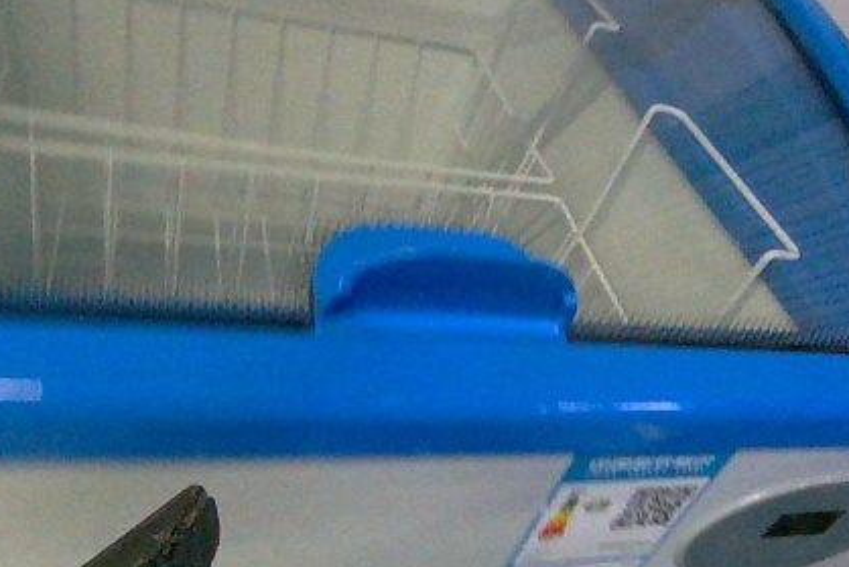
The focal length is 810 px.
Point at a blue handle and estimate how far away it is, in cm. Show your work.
Location: (447, 281)
Endpoints: (313, 276), (575, 290)
Apparent size = √((575 - 313)² + (290 - 276)²) = 262 px
Physical size ≈ 7.9 cm
Depth = focal length · physical size / apparent size = 810 · 7.9 / 262 = 24.4 cm
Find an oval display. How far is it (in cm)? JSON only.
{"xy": [789, 527], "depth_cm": 33.0}
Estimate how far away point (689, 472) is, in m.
0.278
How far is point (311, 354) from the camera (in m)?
0.212
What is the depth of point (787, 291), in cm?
39.9
